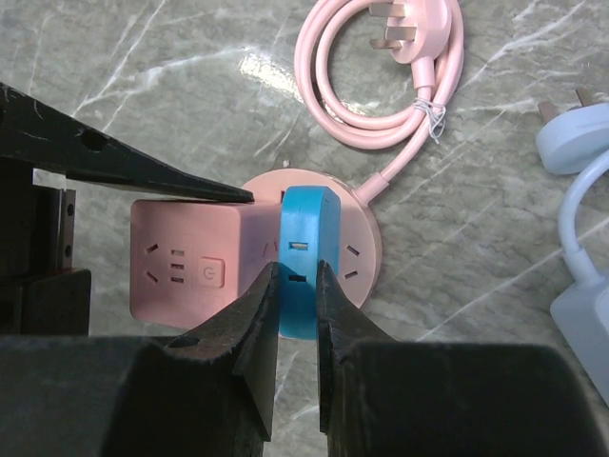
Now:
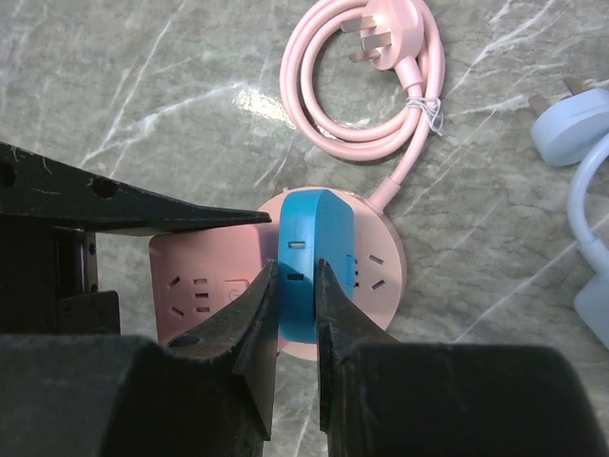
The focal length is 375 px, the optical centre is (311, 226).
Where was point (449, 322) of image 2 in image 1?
[429, 311]
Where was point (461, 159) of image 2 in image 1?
[463, 155]
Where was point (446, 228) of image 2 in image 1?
[440, 220]
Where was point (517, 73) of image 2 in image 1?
[531, 76]
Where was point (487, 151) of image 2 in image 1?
[490, 151]
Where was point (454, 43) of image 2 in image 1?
[474, 37]
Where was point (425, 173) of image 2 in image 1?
[427, 164]
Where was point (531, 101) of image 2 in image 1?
[540, 106]
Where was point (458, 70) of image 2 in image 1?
[474, 65]
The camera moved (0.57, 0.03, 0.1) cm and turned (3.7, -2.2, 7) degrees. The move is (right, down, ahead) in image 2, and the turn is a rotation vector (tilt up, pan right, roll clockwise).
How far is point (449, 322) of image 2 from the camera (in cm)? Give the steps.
Same point in image 1: (429, 311)
Lens distortion: small
With the camera's turn undone = (429, 311) rotated by (-3.7, 2.2, -7) degrees = (458, 322)
Parallax in x = 458 − 449 = 9 px, too small to triangulate
Estimated depth ≈ 21.9 cm
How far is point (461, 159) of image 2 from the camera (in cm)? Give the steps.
Same point in image 1: (463, 155)
Lens distortion: small
With the camera's turn undone = (463, 155) rotated by (-3.7, 2.2, -7) degrees = (470, 160)
Parallax in x = 470 − 461 = 9 px, too small to triangulate
Estimated depth ≈ 21.3 cm
